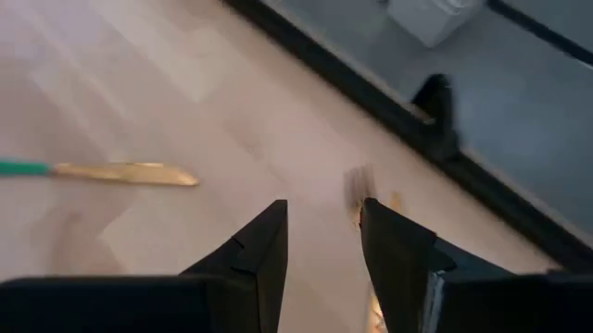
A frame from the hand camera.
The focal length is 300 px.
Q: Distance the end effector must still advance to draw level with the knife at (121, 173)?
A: Roughly 5.9 inches
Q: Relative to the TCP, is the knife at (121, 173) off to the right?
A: Nope
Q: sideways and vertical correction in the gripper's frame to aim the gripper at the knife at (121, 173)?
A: Left: 6.5 inches / down: 1.7 inches
